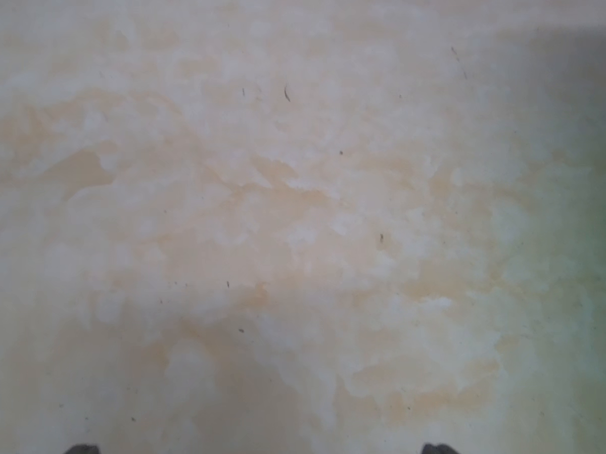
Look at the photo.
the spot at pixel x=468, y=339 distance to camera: 17.5 cm.
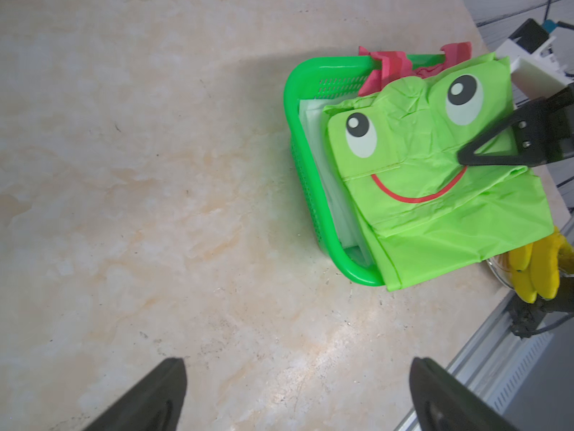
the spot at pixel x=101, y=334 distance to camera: 25.1 cm.
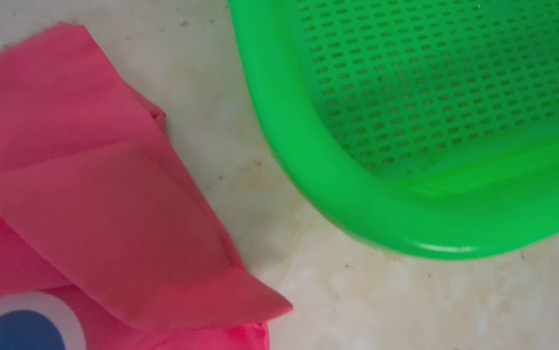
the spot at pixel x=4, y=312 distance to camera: 15.3 cm.
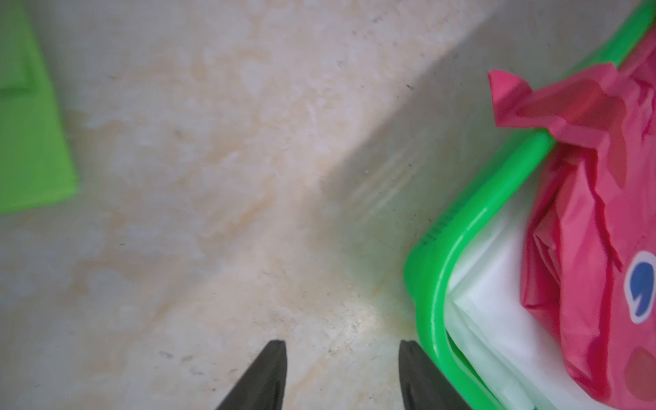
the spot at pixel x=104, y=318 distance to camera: 16.8 cm.
